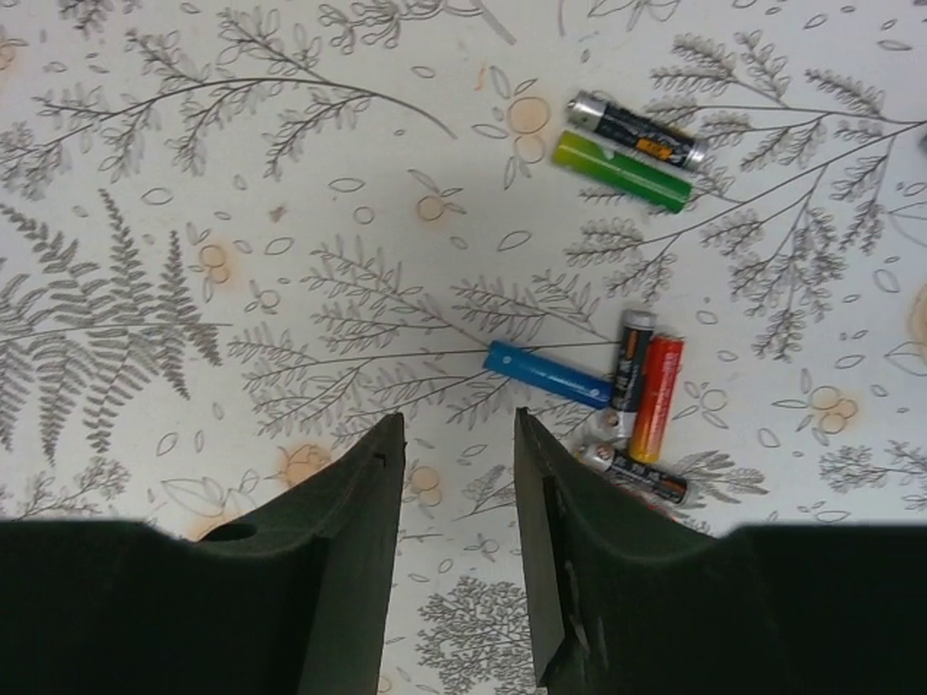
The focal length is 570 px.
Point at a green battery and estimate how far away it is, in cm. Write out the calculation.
Position in the image: (616, 170)
Edges: (558, 145), (686, 199)
Apparent size = √((686 − 558)² + (199 − 145)²) = 139 px
Physical size ≈ 4.2 cm
Depth = focal length × physical size ÷ apparent size = 570 × 4.2 ÷ 139 = 17.2 cm
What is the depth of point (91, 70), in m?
0.185
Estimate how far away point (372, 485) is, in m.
0.098
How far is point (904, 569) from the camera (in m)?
0.033
